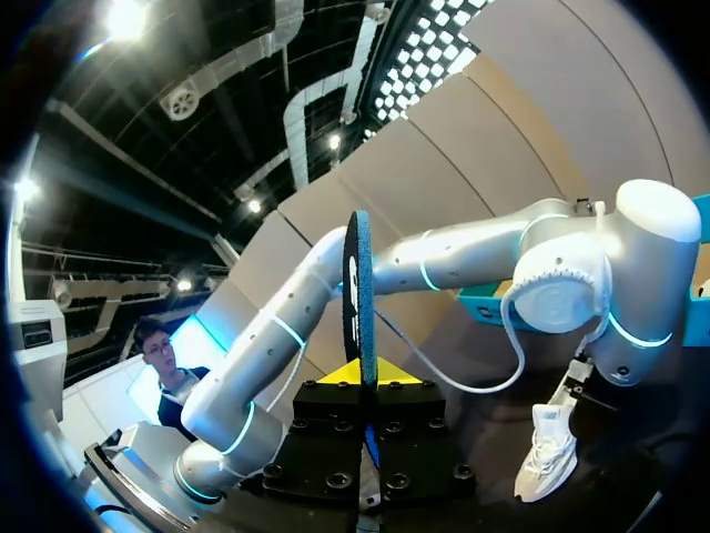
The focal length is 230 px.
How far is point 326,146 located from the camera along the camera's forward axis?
582.9cm

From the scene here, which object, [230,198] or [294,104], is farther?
[230,198]

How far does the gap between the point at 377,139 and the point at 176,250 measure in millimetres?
5813

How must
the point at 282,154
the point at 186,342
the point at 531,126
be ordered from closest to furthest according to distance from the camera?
the point at 186,342
the point at 531,126
the point at 282,154

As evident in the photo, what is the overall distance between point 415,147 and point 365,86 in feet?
14.69

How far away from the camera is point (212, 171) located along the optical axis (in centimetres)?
417.5

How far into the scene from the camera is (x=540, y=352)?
48.0 cm

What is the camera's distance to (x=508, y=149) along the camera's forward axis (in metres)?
1.69

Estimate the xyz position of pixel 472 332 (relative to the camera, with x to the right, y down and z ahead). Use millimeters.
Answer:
(379, 223, 799)

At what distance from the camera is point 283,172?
18.643ft

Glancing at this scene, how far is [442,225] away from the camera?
1963 mm

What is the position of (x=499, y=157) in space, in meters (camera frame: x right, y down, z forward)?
(1.193, -1.071, 1.734)

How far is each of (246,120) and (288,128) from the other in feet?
3.82

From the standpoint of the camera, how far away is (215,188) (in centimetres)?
472.9

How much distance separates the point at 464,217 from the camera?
6.396 feet

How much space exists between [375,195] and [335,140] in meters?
5.02

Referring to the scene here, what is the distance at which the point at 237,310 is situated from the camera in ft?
5.90

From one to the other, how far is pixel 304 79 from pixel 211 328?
16.502 ft

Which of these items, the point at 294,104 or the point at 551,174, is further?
the point at 294,104

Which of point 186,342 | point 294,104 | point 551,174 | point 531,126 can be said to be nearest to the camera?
point 186,342

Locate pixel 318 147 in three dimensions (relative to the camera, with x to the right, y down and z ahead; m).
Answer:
(-1.473, -3.571, 5.851)

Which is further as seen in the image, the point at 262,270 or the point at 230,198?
the point at 230,198

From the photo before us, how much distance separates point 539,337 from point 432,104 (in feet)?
6.79
